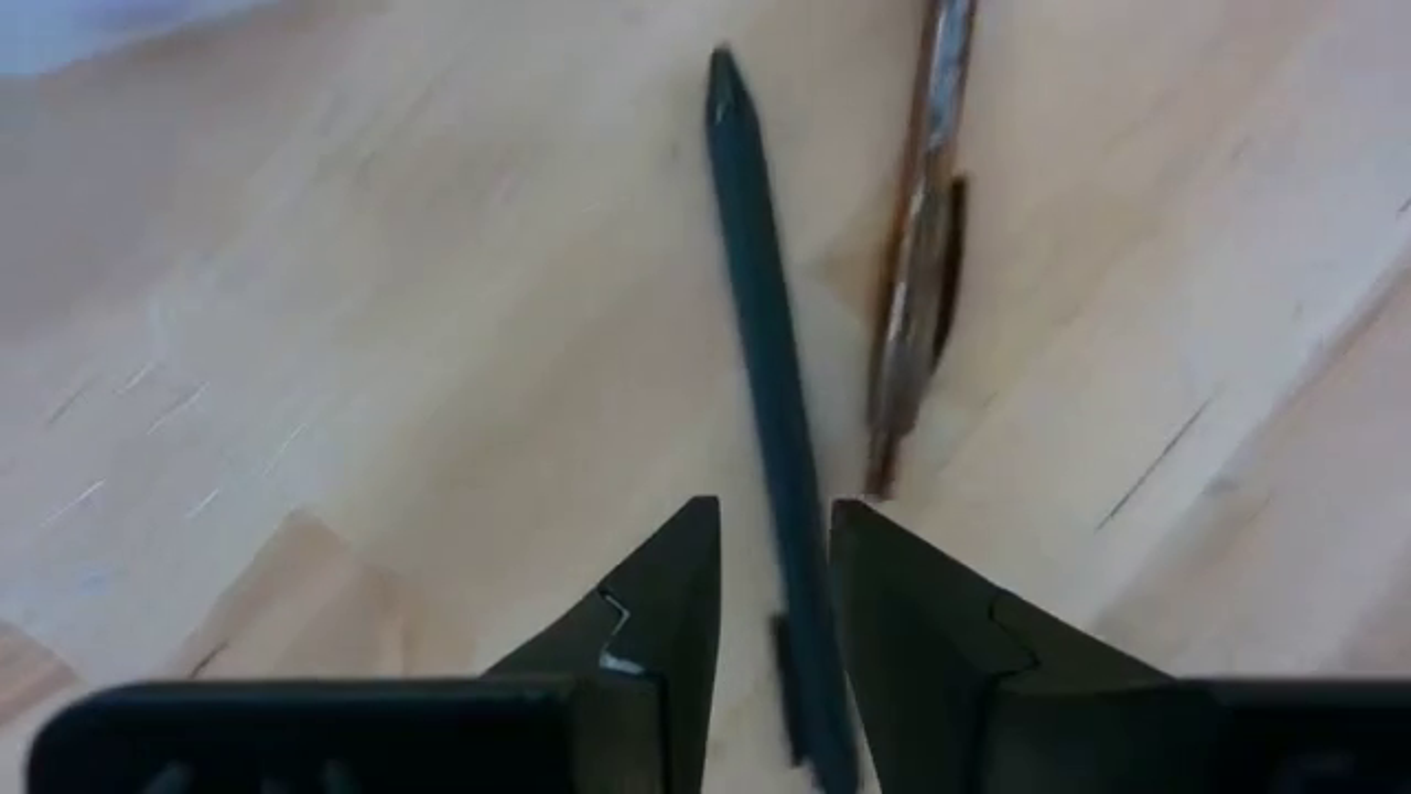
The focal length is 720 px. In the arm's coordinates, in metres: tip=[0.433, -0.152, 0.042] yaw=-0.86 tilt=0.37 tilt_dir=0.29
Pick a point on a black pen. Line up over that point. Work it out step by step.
Black pen: pixel (768, 398)
Spot straight below the gripper: (744, 505)
Offset right in the image ≈ 0.003 m
Offset up in the image ≈ 0.021 m
Image right, in the arm's axes = (cos(yaw), sin(yaw)) = (cos(-0.86), sin(-0.86)) = (0.652, -0.758)
Image up, in the arm's axes = (-sin(yaw), cos(yaw)) = (0.758, 0.652)
Move = offset right × image right + offset up × image up = 0.003 × (0.652, -0.758) + 0.021 × (0.758, 0.652) = (0.018, 0.011) m
Target = tip + move = (0.433, -0.152) + (0.018, 0.011) = (0.451, -0.141) m
Length of the move = √(0.018² + 0.011²) = 0.021 m
Lined up before the move (within 0.02 m)? 0.021 ≥ 0.02, so no
